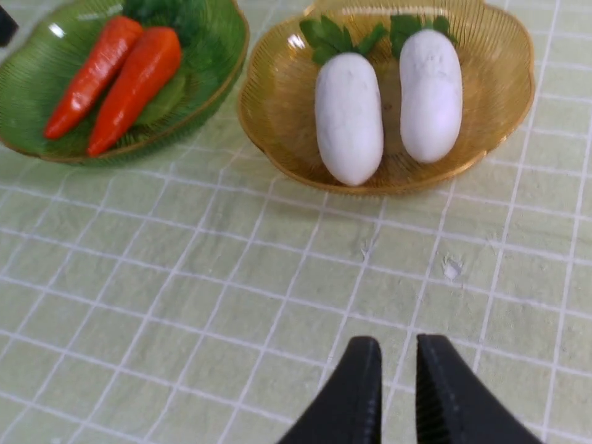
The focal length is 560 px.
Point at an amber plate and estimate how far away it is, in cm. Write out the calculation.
Position in the image: (493, 37)
Opposite edges: (239, 97), (533, 97)
Size in pixels = 533 - 239 = 294 px
Real size ≈ 24.1 cm
Depth = focal length × real size / size in pixels = 560 × 24.1 / 294 = 45.9 cm
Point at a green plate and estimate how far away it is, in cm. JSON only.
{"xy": [33, 76], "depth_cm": 55.6}
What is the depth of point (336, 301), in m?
0.402
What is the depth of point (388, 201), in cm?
44.3
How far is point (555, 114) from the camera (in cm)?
47.3
